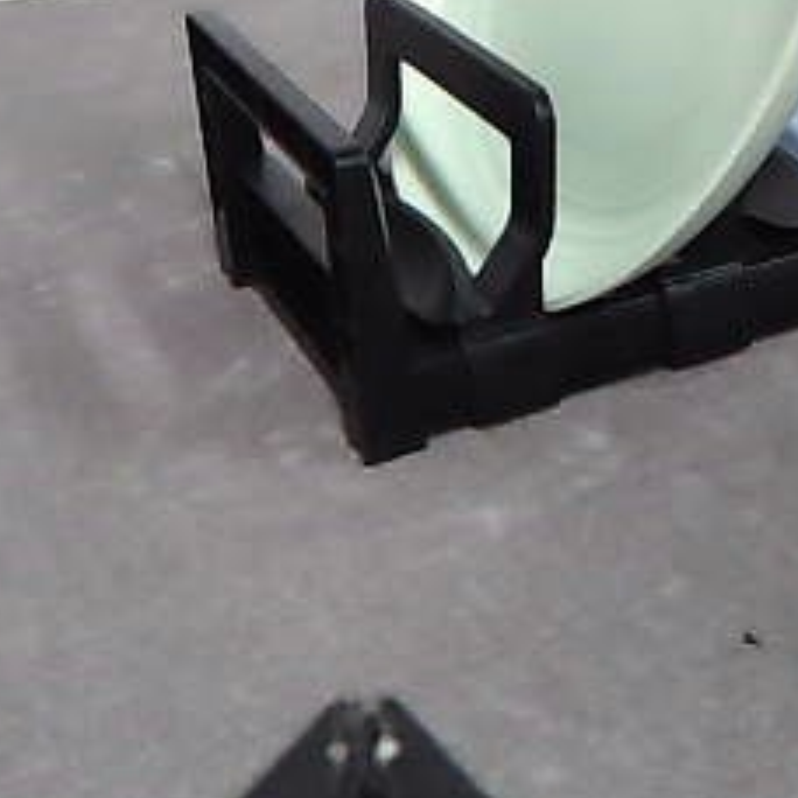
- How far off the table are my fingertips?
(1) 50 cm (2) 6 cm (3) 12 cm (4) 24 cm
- 3
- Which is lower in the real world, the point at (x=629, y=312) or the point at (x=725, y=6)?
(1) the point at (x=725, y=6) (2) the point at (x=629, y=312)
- 2
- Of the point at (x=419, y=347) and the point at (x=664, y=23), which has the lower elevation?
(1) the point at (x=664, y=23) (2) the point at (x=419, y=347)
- 2
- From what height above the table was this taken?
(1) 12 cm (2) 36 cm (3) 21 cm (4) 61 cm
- 3
